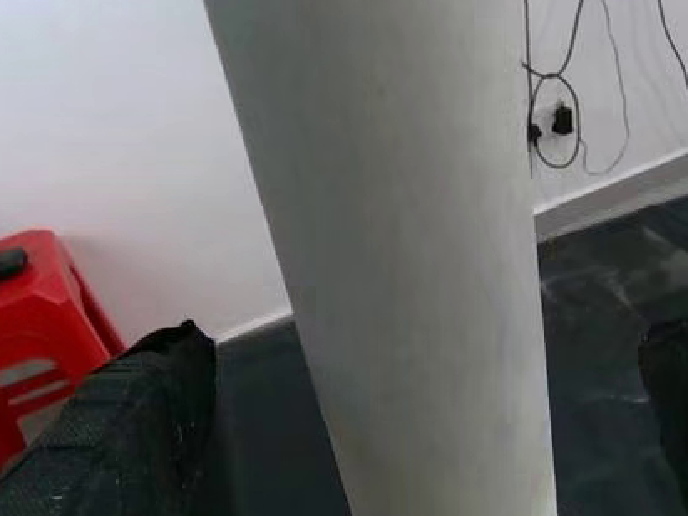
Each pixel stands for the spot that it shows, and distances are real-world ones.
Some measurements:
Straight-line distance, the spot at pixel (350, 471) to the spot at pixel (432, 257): 38 millimeters.
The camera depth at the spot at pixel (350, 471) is 99 millimeters.
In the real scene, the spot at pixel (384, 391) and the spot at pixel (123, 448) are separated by 33 millimeters, point to point.
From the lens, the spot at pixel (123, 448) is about 73 millimeters away.
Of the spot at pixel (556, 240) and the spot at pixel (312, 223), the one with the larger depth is the spot at pixel (556, 240).
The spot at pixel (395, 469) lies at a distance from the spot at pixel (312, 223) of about 36 millimeters.
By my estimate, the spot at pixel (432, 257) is 80 millimeters from the camera.
